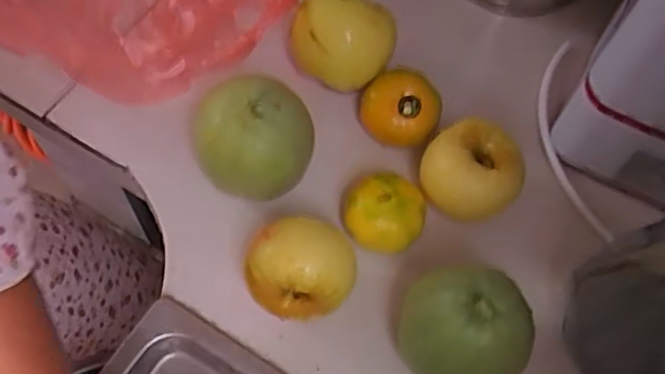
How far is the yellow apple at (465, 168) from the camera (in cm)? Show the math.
Endpoints: (418, 168), (525, 168)
Physical span ≈ 7.9 cm
Span in pixels = 525 - 418 = 107 px
Focal length ≈ 630 px
Depth = focal length * physical span / span in pixels = 630 * 7.9 / 107 = 46.5 cm
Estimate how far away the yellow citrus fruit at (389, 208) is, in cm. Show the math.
Endpoints: (340, 212), (426, 212)
Physical span ≈ 6.3 cm
Span in pixels = 426 - 340 = 86 px
Depth = focal length * physical span / span in pixels = 630 * 6.3 / 86 = 46.2 cm
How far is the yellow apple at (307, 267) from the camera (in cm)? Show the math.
Endpoints: (243, 267), (357, 267)
Physical span ≈ 7.8 cm
Span in pixels = 357 - 243 = 114 px
Depth = focal length * physical span / span in pixels = 630 * 7.8 / 114 = 43.1 cm
